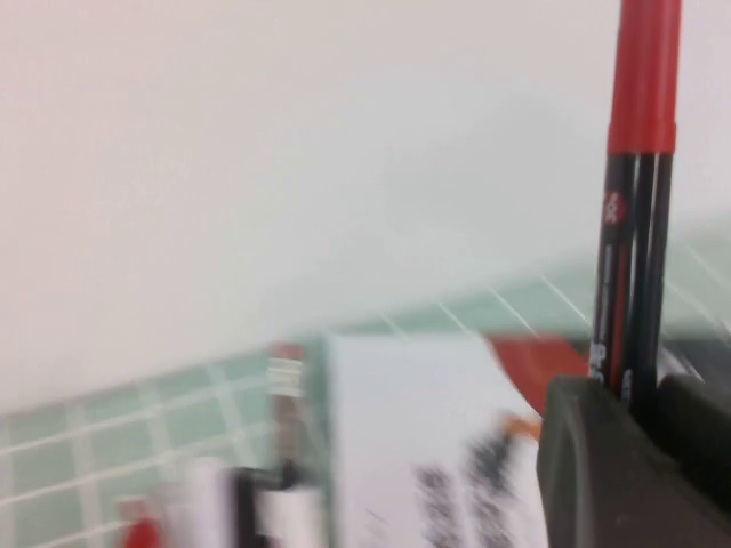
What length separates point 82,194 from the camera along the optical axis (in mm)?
418

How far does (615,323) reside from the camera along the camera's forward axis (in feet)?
0.362

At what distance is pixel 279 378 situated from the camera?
515 mm

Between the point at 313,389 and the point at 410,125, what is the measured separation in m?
0.200

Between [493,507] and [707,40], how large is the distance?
1.391 ft

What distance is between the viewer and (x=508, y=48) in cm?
46.5

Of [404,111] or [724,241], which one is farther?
[724,241]

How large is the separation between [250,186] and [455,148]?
149 mm

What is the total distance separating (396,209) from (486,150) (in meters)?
0.078

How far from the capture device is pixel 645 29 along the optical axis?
10.4 cm

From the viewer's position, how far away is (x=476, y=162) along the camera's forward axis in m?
0.507

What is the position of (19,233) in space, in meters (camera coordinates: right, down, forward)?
(-0.203, -0.030, 0.419)

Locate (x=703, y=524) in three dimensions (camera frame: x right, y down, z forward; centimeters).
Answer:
(3.8, 2.6, 7.6)

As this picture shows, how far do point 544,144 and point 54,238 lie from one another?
13.65 inches

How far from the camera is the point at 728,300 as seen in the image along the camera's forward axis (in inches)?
23.78

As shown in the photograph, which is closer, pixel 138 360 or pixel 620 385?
pixel 620 385

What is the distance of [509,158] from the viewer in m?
0.515

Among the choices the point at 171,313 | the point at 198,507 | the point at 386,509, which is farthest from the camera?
the point at 171,313

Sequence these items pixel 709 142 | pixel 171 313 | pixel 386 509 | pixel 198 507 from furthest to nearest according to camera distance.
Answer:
pixel 709 142 → pixel 171 313 → pixel 386 509 → pixel 198 507

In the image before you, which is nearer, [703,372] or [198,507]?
[198,507]

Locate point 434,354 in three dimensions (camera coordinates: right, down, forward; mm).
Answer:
(56, 53, 507)

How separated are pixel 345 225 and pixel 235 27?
158mm

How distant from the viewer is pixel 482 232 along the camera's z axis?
54.4cm
